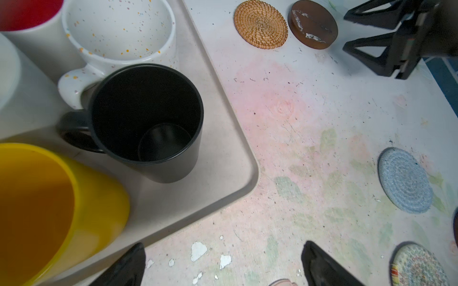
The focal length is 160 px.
Would the hand remain short of the tray at (223, 153) following a 0.23m forward move along its axis?
nope

left or right to line up w/ the black cup at (148, 118)? Tell me briefly.
My answer: left.

In the approach direction, what's the distance between the fingertips and the black cup at (148, 118)? A rough figure will do. Tell me briefly.
0.13m.

